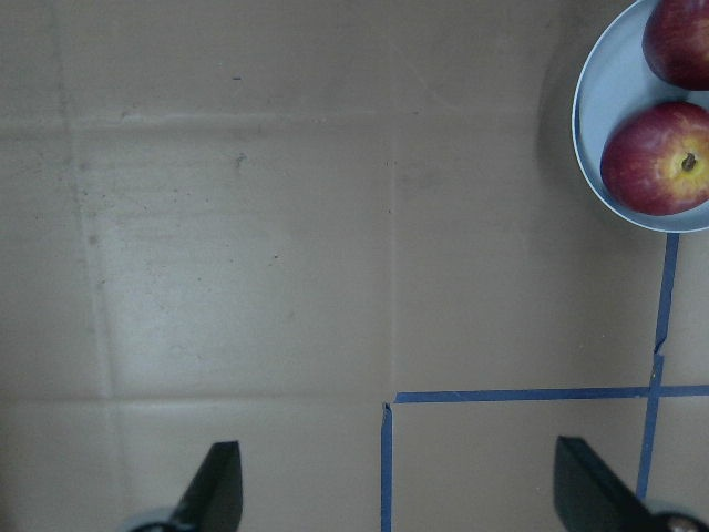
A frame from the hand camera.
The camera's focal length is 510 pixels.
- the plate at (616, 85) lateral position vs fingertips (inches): right by 7
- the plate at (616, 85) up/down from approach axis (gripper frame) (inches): up by 7
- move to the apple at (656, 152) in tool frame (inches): right by 7, up by 5 and forward by 8
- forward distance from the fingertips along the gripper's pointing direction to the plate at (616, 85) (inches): 10
